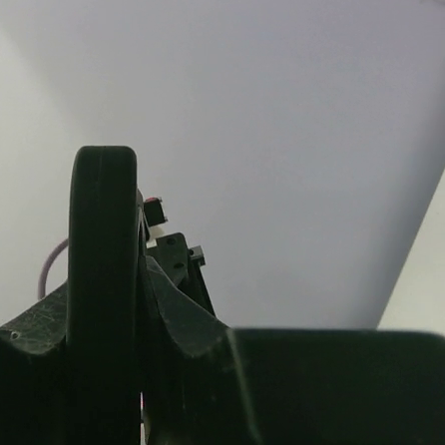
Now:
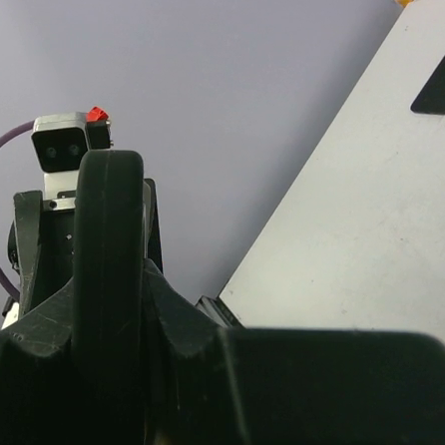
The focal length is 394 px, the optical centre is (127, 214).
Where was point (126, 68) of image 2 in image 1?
[190, 161]
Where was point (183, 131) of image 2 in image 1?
[262, 211]
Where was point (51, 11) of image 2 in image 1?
[112, 126]
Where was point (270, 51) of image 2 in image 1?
[344, 111]
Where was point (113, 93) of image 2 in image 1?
[181, 187]
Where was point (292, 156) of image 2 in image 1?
[403, 216]
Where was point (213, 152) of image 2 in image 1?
[302, 227]
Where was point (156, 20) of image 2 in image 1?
[212, 111]
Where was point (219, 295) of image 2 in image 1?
hidden
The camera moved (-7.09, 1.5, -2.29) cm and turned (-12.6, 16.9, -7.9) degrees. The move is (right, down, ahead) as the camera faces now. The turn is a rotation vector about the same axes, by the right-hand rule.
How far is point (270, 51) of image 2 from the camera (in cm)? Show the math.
Match in image 1: (344, 111)
Lens distortion: small
With the camera's turn undone = (344, 111) rotated by (12.6, -16.9, 7.9) degrees = (237, 52)
Parallax in x = 237 - 270 = -33 px
Pixels from centre = 237 - 127 = 110 px
Depth = (focal length * move right - pixels from centre * move ahead) / parallax = (394 * (-7.09) - 110 * (-2.29)) / (-33) = (-2793.46 - (-251.9)) / (-33) = -2541.56 / (-33) = 77.0 cm
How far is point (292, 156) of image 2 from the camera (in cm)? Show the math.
Match in image 1: (403, 216)
Lens distortion: too large to triangulate
Estimated depth ≈ 85.1 cm
